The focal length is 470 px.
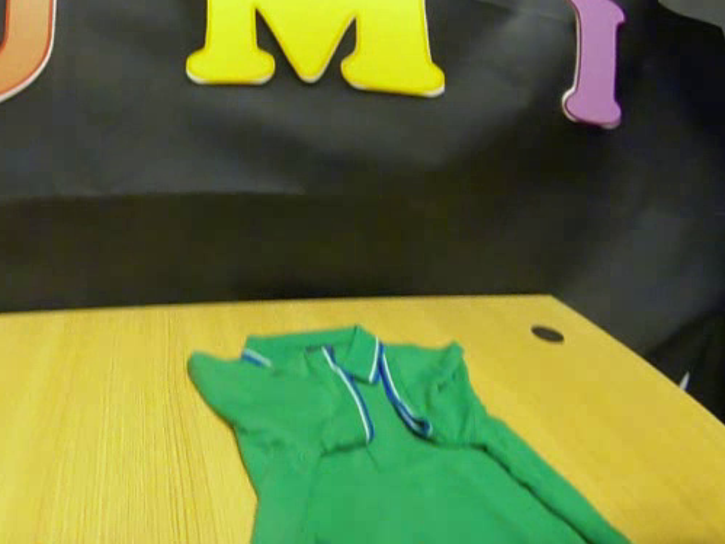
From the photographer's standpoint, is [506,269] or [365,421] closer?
[365,421]

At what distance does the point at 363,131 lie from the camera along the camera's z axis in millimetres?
590

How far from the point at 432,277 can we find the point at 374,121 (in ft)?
0.905

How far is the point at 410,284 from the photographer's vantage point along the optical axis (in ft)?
2.331

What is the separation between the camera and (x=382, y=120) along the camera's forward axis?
594 mm

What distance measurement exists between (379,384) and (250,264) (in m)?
0.272

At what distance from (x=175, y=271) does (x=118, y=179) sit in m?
0.154

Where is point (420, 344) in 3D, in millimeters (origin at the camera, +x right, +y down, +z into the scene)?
(69, 90, 532)

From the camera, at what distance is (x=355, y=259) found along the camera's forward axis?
655mm

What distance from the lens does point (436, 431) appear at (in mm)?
370

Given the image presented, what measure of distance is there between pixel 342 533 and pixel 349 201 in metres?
0.465

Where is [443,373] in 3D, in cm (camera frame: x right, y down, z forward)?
(8.6, 10.9, 45.6)

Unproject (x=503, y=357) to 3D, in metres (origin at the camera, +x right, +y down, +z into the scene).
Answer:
(0.177, 0.107, 0.544)

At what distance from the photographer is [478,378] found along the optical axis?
477 mm

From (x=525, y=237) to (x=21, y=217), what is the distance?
0.761 m

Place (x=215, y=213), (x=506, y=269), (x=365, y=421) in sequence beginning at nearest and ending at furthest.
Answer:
(x=365, y=421) → (x=215, y=213) → (x=506, y=269)

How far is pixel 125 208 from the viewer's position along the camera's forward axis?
507 mm

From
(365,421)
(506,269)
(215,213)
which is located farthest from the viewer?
(506,269)

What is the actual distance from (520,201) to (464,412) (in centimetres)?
46.3

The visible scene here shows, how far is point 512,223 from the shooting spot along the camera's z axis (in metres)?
0.752

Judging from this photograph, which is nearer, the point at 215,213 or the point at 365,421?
the point at 365,421

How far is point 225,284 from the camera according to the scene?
0.595 m
